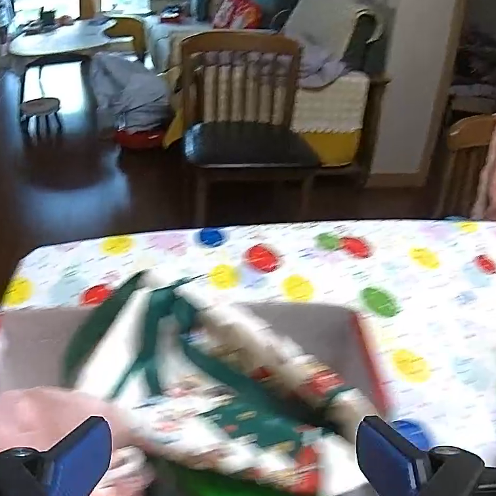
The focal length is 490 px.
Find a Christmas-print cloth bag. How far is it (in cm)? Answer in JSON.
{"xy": [219, 392], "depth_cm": 29.6}
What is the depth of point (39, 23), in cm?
320.5
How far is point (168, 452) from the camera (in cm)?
27.0
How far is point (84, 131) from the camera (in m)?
2.720
